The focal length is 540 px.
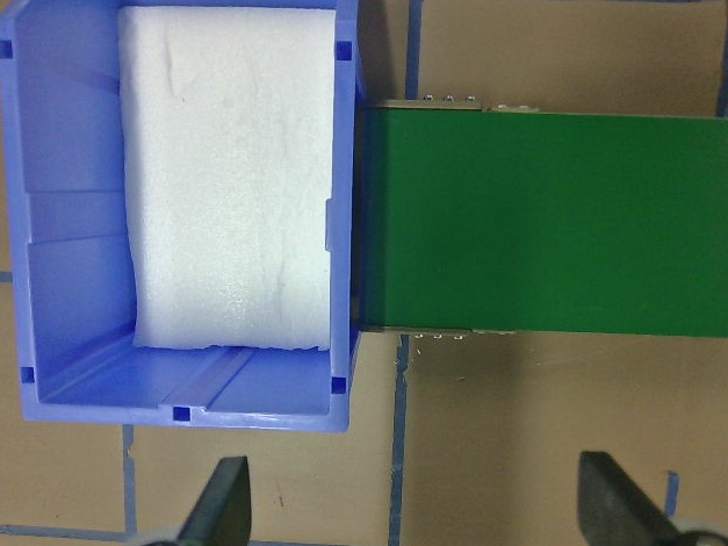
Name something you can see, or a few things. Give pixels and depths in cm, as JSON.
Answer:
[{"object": "foam", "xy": [224, 169], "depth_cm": 40.4}]

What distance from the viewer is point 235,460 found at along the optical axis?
0.468ft

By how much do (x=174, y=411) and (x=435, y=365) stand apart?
21.4 cm

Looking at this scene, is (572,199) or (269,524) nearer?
(572,199)

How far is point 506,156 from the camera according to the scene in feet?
1.167

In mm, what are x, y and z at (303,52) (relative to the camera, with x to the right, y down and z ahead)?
(-44, -160, 391)

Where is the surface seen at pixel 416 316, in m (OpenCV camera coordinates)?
(0.036, 0.030, 0.371)

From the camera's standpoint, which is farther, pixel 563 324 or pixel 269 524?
pixel 269 524

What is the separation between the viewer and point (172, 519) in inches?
19.01

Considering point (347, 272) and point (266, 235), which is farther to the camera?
point (266, 235)

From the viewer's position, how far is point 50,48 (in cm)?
33.1

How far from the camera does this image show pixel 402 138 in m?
0.356

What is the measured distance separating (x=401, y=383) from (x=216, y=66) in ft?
0.947

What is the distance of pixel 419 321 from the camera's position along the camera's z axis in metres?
0.372

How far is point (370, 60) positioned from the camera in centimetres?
41.6

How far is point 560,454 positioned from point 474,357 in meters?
0.115

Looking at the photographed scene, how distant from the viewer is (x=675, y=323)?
36.8cm

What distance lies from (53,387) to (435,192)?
0.276 m
